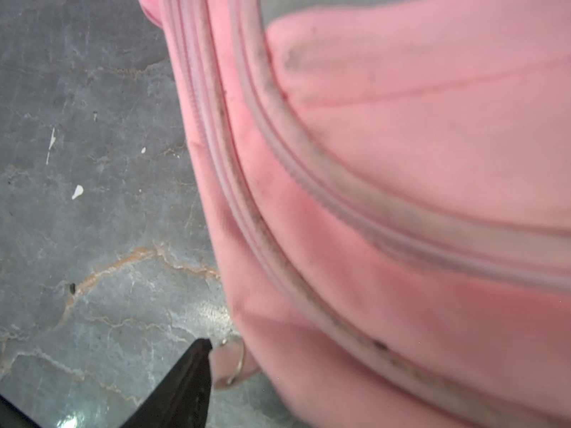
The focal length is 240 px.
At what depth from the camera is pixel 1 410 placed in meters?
0.15

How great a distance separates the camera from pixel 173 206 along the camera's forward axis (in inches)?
5.56

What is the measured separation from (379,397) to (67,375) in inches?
7.31

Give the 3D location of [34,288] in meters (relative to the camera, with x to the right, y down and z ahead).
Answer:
(-0.172, 0.048, 0.156)

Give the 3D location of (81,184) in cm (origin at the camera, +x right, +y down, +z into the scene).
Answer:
(-13.9, -1.9, 15.7)

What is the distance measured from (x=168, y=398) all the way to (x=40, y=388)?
0.536 ft

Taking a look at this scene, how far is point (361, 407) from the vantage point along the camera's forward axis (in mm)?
85

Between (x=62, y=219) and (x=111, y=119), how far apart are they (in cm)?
7.2

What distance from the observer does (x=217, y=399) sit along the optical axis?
0.12m

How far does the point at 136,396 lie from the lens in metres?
0.13

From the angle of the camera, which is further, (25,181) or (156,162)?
(25,181)

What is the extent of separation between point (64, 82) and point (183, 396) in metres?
0.22

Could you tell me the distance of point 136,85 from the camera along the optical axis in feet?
0.52

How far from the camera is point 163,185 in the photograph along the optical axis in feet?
0.47

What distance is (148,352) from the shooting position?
0.440 feet

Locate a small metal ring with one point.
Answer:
[235, 366]

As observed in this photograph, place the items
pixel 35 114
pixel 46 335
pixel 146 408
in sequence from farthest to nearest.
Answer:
pixel 35 114 > pixel 46 335 > pixel 146 408
